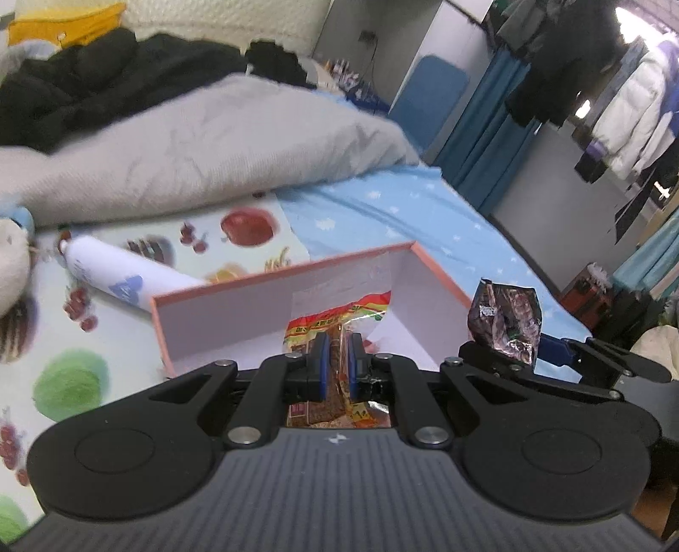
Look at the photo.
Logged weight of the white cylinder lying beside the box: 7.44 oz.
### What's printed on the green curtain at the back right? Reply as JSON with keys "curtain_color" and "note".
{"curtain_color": "blue", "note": "The curtain is blue, not green, and no print is visible on it."}

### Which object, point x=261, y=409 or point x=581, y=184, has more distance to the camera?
Point x=581, y=184.

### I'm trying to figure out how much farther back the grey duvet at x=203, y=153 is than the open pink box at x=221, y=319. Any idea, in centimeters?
Around 17.4 cm.

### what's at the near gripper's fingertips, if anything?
a clear packet with red and yellow printing

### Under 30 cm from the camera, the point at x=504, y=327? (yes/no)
Yes.

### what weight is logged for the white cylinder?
7.44 oz

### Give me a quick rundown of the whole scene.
A black two-fingered gripper is over an open pink-edged box on a bed, with a clear-and-red snack-type packet at its fingertips. A second gripper on the right has a shiny dark packet, and a white cylinder lies left of the box. Behind are a grey duvet, dark clothing, a blue curtain and hanging clothes.

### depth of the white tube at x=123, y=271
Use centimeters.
Around 30.3 cm.

